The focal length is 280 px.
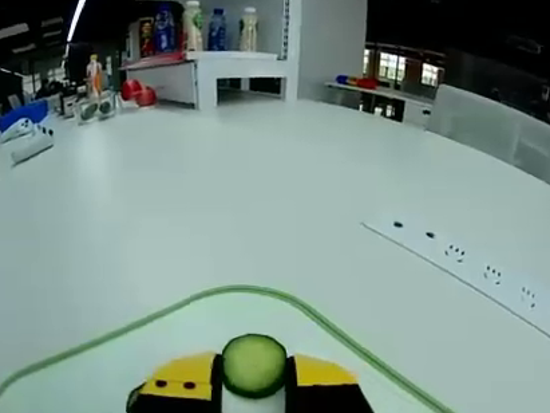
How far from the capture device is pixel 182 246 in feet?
0.663

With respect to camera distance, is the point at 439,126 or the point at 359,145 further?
the point at 439,126

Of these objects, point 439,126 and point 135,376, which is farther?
point 439,126

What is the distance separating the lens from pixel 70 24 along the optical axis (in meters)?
3.786

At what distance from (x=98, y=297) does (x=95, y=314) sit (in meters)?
0.015

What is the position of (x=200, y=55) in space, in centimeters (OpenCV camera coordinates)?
(-19.0, -40.5, 65.8)

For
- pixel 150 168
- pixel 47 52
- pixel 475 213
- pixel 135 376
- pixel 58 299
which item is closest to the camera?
pixel 135 376

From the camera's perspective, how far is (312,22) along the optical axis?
2.175 meters

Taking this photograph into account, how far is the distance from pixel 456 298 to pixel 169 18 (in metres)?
1.080

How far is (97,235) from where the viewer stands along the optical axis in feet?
0.669

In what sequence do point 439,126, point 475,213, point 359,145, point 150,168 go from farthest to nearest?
point 439,126
point 359,145
point 150,168
point 475,213

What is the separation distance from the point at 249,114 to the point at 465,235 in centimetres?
56.8

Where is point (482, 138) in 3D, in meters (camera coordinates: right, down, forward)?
(0.615, -0.204, 0.650)

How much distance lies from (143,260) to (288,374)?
0.131 m

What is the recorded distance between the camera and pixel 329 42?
241.7 cm

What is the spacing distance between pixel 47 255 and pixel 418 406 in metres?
0.272

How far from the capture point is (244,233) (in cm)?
22.0

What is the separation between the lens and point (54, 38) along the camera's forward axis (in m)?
3.889

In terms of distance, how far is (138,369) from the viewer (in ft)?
0.346

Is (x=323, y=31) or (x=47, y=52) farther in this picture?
(x=47, y=52)

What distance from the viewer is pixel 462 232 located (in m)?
0.240

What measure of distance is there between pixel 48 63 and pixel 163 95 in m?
6.210

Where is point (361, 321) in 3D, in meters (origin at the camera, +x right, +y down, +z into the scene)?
(0.051, 0.065, 0.148)
